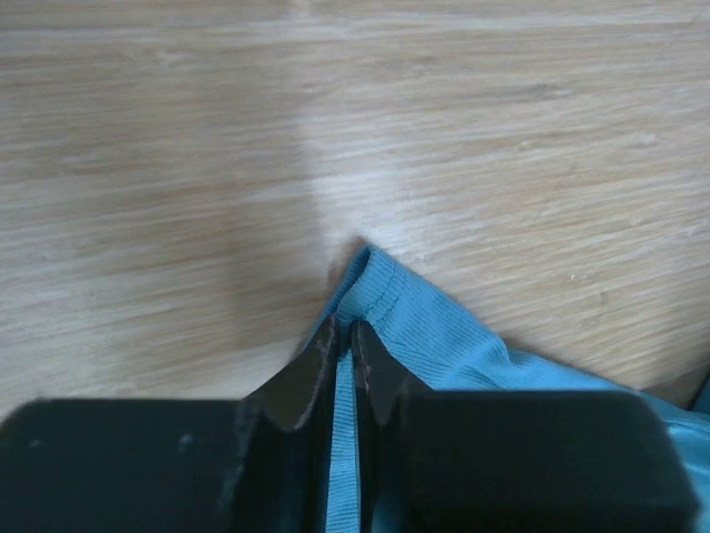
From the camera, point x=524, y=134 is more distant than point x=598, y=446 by one hundred twenty-one millimetres.
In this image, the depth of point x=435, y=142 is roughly one hundred forty-two millimetres.
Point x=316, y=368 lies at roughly ninety-six millimetres from the camera.
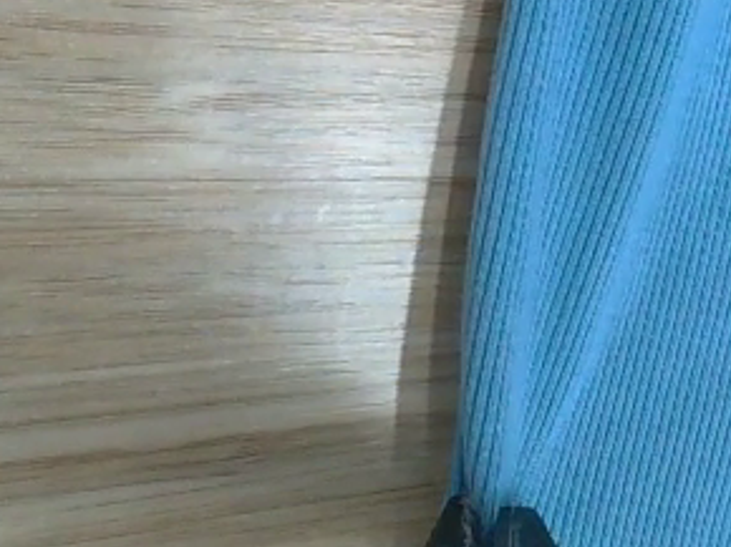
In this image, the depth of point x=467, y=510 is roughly one hundred forty-one millimetres.
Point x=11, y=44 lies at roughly one hundred eighteen millimetres from the camera.
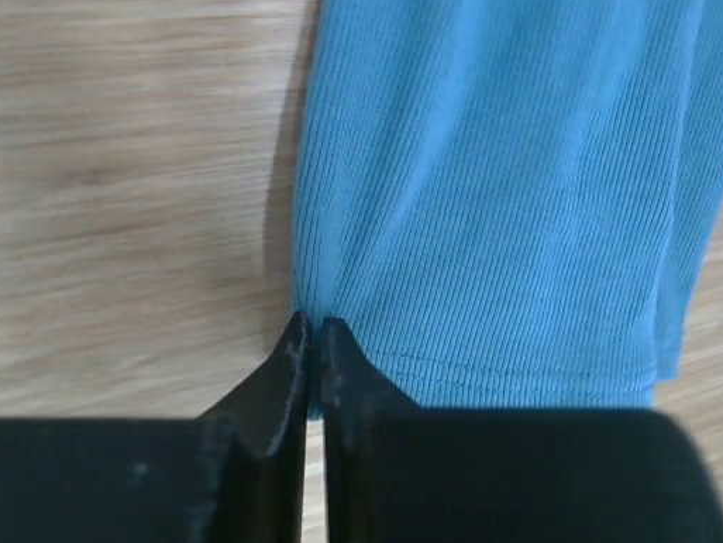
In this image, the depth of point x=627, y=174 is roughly one hundred seventy-six millimetres.
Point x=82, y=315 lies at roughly one hundred thirty-two millimetres from the camera.
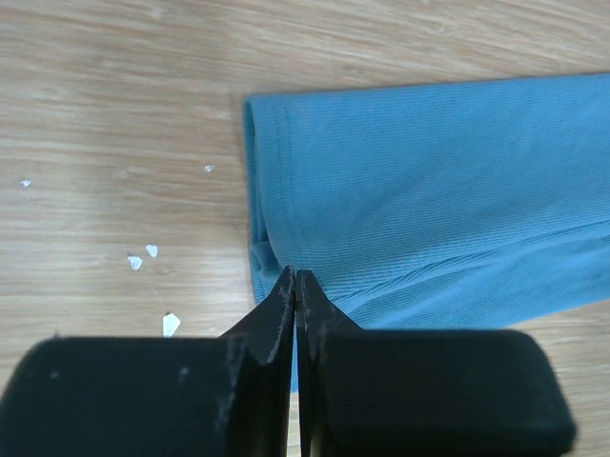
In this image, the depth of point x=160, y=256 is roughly one hundred ninety-four millimetres.
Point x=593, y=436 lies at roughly three hundred forty-one millimetres from the camera.
